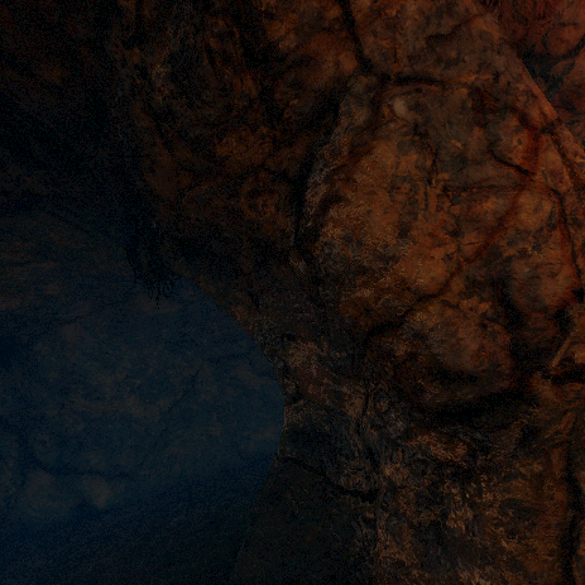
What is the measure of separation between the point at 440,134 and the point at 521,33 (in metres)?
1.94

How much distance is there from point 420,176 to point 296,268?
109 centimetres

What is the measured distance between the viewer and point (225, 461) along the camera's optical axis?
28.0ft

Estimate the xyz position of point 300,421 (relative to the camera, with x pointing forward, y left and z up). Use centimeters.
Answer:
(447, -8, -142)

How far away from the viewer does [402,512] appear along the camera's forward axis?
264cm

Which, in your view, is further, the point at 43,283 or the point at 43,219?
the point at 43,283

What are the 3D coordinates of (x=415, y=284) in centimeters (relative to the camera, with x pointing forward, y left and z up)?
(217, -65, 4)

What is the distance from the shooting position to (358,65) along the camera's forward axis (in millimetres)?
2207

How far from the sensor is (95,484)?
8.31 meters

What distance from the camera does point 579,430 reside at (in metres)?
1.95

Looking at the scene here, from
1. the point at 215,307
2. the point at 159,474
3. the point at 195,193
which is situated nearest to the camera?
the point at 195,193

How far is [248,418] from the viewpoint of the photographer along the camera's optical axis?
31.8 feet

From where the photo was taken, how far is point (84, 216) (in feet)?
19.7

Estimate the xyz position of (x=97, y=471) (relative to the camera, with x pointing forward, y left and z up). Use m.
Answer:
(8.40, 4.10, -3.77)

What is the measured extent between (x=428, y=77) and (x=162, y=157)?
198 centimetres

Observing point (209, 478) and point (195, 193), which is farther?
point (209, 478)

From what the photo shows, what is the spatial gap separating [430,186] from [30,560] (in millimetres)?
7566

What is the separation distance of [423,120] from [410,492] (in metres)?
2.27

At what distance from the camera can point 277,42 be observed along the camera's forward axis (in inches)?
84.9

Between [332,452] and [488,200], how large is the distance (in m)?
2.87

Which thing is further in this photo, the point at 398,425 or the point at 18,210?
the point at 18,210

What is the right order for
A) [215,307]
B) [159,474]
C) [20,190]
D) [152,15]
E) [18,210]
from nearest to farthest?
[152,15] → [20,190] → [18,210] → [159,474] → [215,307]

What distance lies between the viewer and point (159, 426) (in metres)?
9.09
